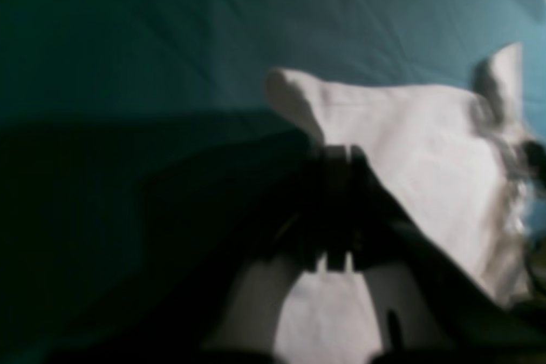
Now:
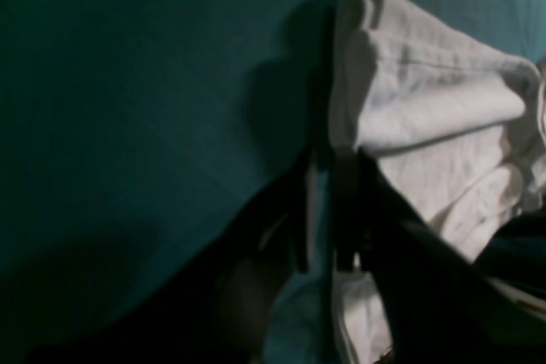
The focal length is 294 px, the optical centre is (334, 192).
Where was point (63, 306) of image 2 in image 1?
out of view
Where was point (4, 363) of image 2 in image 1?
out of view
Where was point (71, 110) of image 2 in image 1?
out of view
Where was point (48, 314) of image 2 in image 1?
out of view
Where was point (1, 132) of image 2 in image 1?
out of view
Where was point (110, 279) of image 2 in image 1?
out of view
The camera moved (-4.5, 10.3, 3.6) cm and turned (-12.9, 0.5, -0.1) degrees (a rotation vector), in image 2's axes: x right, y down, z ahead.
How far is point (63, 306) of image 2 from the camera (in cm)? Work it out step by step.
In image 1: out of view, so can't triangulate
Depth ≈ 9.8 cm
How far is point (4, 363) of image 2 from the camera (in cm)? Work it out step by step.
In image 1: out of view, so can't triangulate
Depth ≈ 9.0 cm
